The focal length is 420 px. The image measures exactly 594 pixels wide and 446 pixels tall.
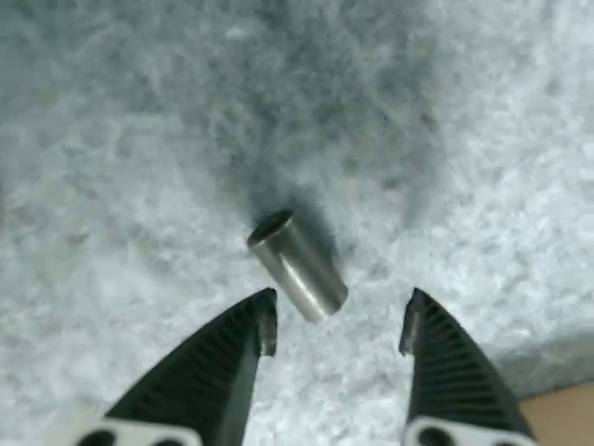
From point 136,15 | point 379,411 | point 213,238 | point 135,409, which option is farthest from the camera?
point 379,411

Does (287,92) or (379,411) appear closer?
(287,92)

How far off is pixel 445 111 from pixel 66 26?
114 mm

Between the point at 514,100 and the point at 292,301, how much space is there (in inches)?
4.01

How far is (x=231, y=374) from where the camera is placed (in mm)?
93

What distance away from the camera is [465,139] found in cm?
14.4

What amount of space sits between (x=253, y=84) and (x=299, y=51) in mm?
17

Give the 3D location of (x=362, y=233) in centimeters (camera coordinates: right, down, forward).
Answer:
(1.9, 0.4, 14.5)

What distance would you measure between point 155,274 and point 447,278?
10.4cm

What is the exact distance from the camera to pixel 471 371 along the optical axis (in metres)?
0.094

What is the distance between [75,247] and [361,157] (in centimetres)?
9.3

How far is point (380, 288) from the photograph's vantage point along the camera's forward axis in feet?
0.501

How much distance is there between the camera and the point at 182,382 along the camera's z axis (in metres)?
0.088

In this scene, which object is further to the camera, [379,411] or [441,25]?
[379,411]

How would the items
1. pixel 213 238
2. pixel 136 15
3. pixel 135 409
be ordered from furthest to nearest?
pixel 213 238 > pixel 136 15 > pixel 135 409

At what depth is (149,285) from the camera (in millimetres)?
134

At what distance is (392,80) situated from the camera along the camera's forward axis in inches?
5.25

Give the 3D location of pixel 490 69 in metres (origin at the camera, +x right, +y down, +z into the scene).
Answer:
(0.061, -0.051, 0.140)

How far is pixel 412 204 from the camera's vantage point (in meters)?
0.147

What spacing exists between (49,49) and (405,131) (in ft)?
0.346

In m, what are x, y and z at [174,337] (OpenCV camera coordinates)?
(-0.045, 0.038, 0.141)

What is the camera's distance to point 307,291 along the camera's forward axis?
0.123m
